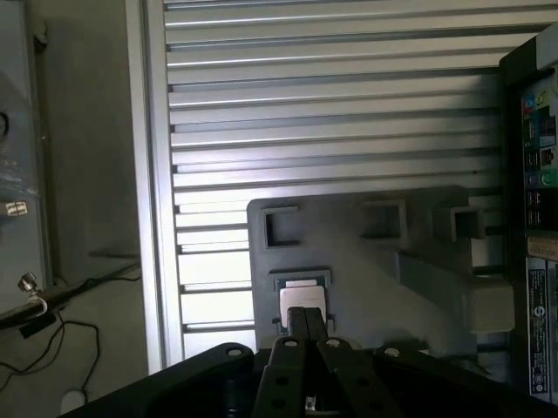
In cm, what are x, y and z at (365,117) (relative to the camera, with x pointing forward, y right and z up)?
(33.3, 8.5, 9.3)

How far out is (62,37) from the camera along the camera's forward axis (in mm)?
1144

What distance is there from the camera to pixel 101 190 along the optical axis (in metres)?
1.14

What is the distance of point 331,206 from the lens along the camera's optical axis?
12.97 inches

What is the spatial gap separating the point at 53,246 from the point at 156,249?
1005mm

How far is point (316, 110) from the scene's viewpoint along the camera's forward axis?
33.3 centimetres

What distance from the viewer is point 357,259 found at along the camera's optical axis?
0.33 meters

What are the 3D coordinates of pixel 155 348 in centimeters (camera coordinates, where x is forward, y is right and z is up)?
(33.3, -12.0, -13.3)

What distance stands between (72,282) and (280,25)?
115.5 centimetres

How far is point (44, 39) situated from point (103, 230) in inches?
26.16

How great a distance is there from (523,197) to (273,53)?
0.893 feet

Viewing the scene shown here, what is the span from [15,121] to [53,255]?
43.2 centimetres

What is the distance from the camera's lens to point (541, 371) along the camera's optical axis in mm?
317

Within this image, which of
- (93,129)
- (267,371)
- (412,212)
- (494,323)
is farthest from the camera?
(93,129)

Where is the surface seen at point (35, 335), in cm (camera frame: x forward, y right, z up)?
(116.7, -83.7, -42.3)

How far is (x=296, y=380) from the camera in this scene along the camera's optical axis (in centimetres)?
8.4

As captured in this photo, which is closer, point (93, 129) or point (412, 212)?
point (412, 212)

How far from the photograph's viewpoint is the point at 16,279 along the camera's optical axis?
1050 millimetres

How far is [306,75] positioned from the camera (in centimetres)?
33.2

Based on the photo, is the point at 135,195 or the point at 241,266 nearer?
the point at 241,266

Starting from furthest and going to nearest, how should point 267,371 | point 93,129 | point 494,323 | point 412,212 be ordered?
point 93,129, point 412,212, point 494,323, point 267,371

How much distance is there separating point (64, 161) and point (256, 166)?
107.7cm
